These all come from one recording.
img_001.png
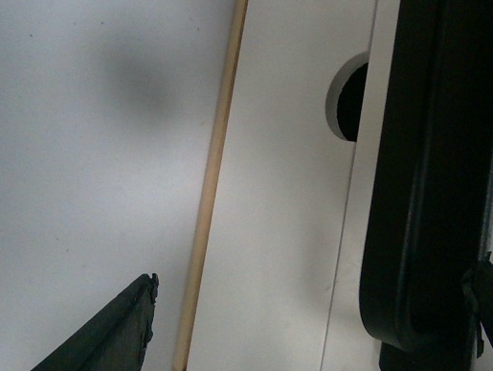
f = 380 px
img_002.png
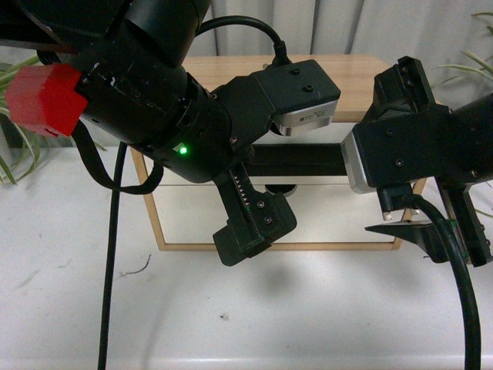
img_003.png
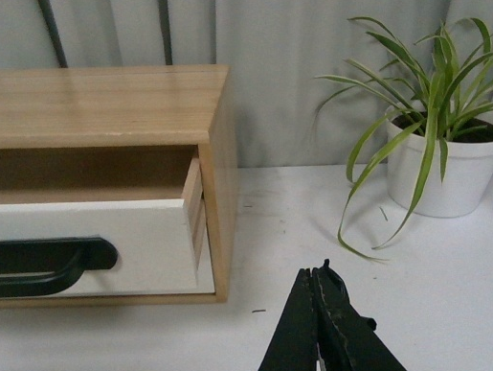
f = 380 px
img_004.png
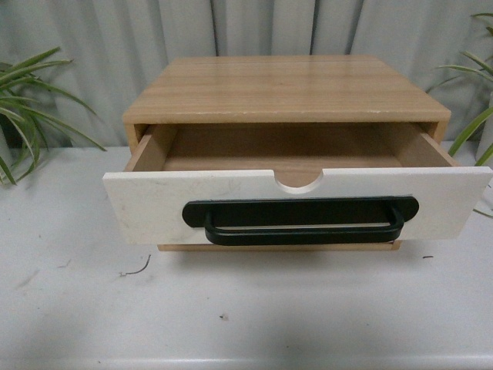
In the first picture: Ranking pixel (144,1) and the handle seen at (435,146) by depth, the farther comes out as pixel (144,1).
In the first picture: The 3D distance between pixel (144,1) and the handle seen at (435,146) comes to 20.0 cm.
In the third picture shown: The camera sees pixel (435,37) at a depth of 55.8 cm.
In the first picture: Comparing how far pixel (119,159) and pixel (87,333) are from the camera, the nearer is pixel (87,333).
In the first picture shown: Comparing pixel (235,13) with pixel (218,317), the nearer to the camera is pixel (218,317).
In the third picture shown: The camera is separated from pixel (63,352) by 40.1 cm.
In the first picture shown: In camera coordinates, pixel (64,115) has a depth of 20.8 cm.
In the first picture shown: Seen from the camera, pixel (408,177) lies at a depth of 10.1 cm.
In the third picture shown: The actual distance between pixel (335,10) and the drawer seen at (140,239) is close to 47.6 cm.
